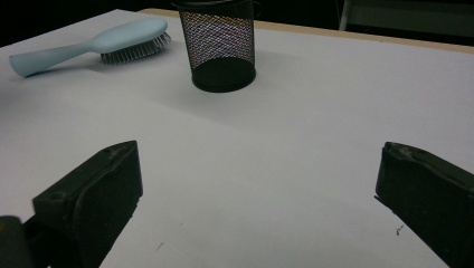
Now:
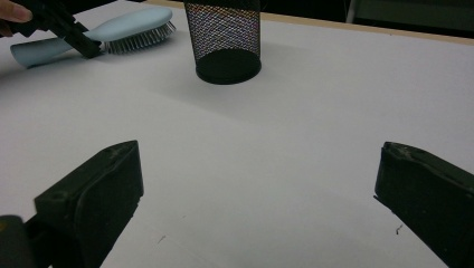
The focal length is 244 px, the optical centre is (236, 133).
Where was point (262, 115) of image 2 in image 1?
[258, 121]
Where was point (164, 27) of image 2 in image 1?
[160, 37]
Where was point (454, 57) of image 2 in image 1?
[443, 62]
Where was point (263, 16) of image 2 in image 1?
[256, 24]
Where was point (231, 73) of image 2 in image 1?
[227, 80]
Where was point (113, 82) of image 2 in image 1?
[110, 91]
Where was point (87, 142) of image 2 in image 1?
[84, 151]
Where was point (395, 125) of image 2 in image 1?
[388, 129]
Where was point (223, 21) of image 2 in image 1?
[217, 28]
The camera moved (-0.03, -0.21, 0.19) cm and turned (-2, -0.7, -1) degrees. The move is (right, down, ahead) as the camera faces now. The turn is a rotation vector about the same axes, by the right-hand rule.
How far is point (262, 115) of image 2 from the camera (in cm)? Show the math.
In image 1: (258, 121)
Lens distortion: small
With the camera's turn undone = (258, 121) rotated by (2, 0.7, 1) degrees = (261, 113)
Disparity in y = 113 - 115 = -2 px, too small to triangulate
Depth ≈ 23.8 cm
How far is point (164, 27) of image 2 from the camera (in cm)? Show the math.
In image 1: (160, 37)
Lens distortion: small
With the camera's turn undone = (160, 37) rotated by (2, 0.7, 1) degrees = (164, 26)
Disparity in y = 26 - 27 = -1 px, too small to triangulate
Depth ≈ 36.9 cm
